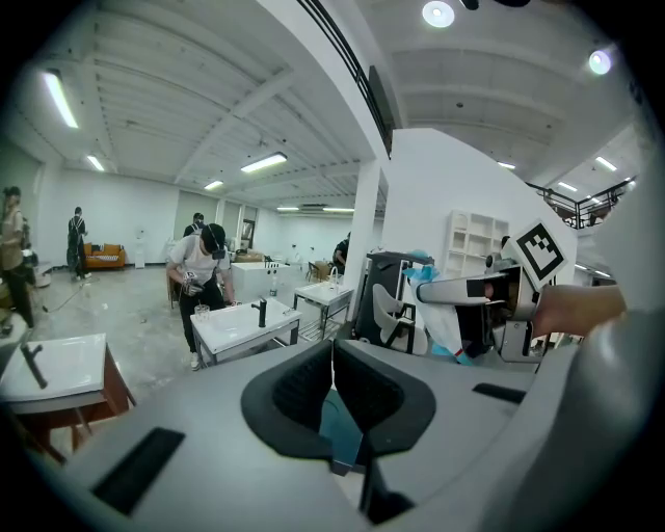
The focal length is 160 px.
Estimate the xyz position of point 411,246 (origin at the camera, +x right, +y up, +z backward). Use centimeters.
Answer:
(152.2, 32.5, -287.7)

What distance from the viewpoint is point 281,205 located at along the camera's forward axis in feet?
18.791

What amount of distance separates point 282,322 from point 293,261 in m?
5.490

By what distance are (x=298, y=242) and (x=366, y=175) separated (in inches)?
180.37

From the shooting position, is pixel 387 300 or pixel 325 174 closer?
pixel 387 300

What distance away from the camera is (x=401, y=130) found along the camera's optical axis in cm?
279.5

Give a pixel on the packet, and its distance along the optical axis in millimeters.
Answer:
(444, 317), 168 millimeters

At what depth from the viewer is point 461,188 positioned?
236.1 cm

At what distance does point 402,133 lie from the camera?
2791mm

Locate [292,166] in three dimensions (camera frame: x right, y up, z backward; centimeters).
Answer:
(-95.8, 226.5, -330.0)

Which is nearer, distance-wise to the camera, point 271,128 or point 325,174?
point 271,128

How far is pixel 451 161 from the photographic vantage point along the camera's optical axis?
94.36 inches

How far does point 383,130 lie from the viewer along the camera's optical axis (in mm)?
2873

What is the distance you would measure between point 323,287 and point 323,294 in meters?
0.357

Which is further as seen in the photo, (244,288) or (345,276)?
(244,288)

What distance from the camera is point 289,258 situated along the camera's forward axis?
6.415m

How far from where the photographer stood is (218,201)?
5035 millimetres

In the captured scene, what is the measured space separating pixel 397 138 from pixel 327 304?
376.8 cm

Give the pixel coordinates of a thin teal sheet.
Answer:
(339, 431)
